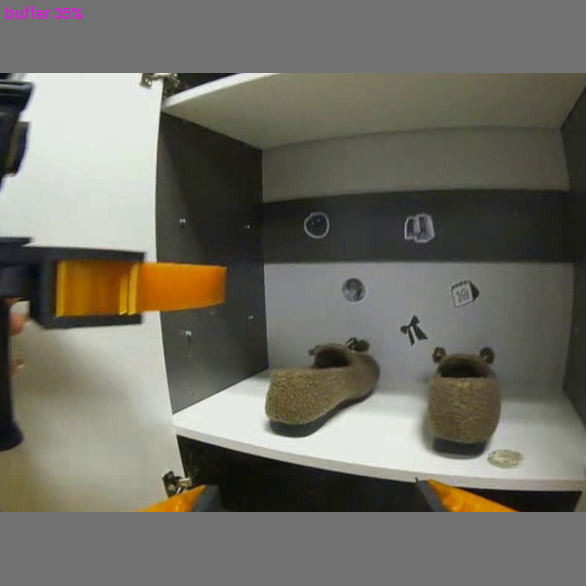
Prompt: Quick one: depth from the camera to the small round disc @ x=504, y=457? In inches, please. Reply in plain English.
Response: 12.1 inches or so.

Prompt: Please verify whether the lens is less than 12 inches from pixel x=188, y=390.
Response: no

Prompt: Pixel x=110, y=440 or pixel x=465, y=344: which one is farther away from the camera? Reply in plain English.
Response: The more distant is pixel x=465, y=344.

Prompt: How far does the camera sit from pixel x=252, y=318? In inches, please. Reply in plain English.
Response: 25.1 inches, roughly.

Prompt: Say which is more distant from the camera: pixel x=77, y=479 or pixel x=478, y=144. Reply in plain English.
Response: That's pixel x=478, y=144.

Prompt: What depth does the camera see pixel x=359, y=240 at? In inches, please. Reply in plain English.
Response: Somewhere near 23.6 inches.

